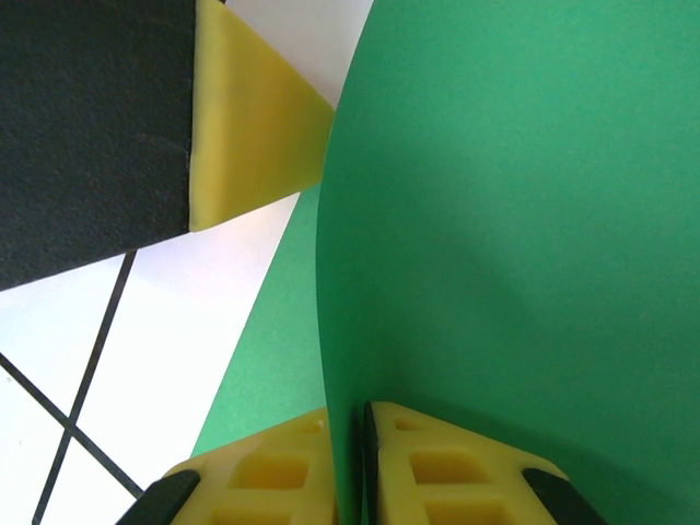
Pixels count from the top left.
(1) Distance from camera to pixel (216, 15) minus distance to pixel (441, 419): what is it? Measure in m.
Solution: -0.021
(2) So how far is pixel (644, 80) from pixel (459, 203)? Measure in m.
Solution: 0.037
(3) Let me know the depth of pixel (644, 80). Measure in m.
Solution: 0.073
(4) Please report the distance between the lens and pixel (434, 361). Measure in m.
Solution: 0.085
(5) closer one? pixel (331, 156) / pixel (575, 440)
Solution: pixel (575, 440)
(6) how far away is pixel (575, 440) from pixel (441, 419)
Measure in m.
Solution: 0.024
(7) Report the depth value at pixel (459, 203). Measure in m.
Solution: 0.085
